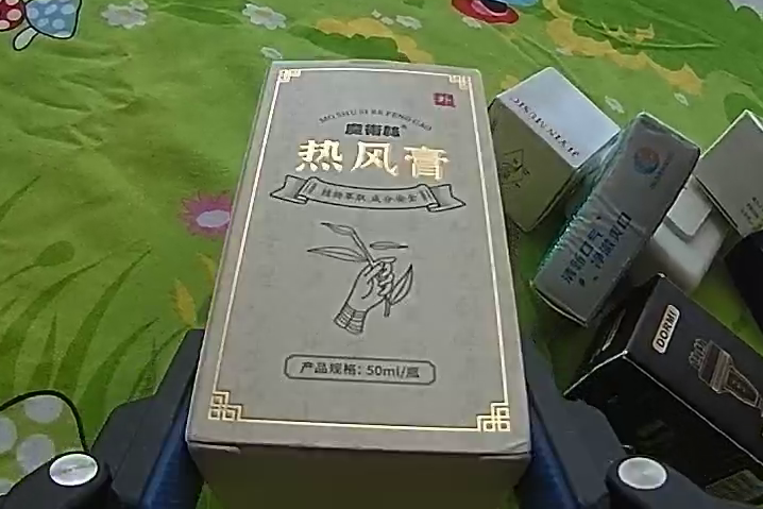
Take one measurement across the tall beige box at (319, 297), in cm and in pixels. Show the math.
Actual span ≈ 4.9 cm
Edges: (215, 295), (512, 303)
Span in the image = sqrt((512 - 215)^2 + (303 - 295)^2) = 297 px
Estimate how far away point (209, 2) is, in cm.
29.0
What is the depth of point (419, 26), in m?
0.318
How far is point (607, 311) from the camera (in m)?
0.224
